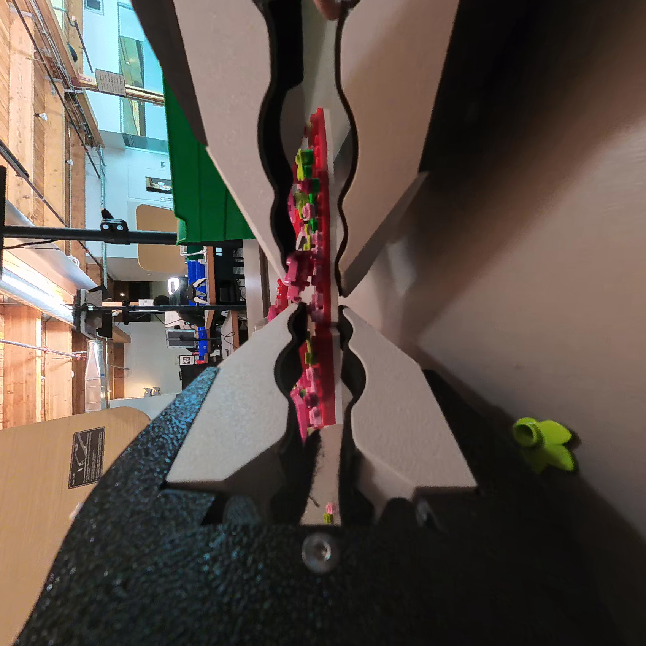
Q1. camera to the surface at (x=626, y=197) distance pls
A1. 6.9 centimetres

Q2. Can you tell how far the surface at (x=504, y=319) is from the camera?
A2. 9.5 centimetres

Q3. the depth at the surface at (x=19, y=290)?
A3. 340.5 centimetres

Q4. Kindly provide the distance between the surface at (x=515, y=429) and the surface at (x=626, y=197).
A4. 6.1 centimetres

